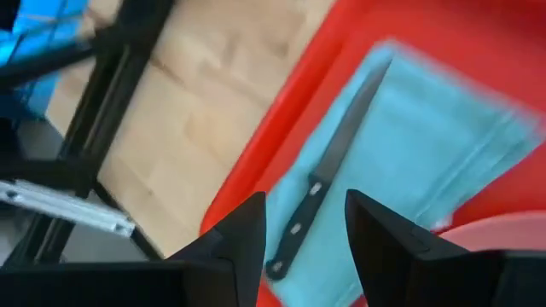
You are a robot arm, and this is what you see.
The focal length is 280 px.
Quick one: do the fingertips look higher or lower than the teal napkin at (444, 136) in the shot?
Lower.
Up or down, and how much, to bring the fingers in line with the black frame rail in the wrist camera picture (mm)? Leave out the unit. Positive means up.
+62
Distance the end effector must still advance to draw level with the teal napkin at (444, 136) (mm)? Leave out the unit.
95
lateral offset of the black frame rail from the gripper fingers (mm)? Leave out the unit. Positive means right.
-205
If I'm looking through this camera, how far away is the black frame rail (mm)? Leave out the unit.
337
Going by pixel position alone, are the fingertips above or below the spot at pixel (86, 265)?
Above.
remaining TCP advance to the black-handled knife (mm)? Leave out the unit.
119
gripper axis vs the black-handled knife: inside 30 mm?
No.
